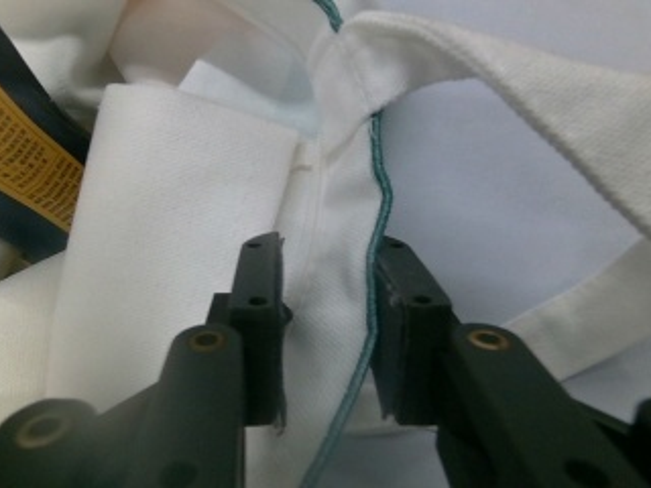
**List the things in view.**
White fabric with teal edging and a strap-like strip, a black gripper, a dark object with a yellow-orange printed panel, and a pale surface.

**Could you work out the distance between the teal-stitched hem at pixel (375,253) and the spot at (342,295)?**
They're about 12 mm apart.

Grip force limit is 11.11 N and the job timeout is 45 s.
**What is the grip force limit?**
11.11 N

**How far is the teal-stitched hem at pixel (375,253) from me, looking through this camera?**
About 103 mm.

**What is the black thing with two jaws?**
It is a robotic or hand-held gripper.

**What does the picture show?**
A black two-fingered gripper is positioned around a fold of white fabric with teal edging, with a dark and yellow-orange object partly visible at the left.

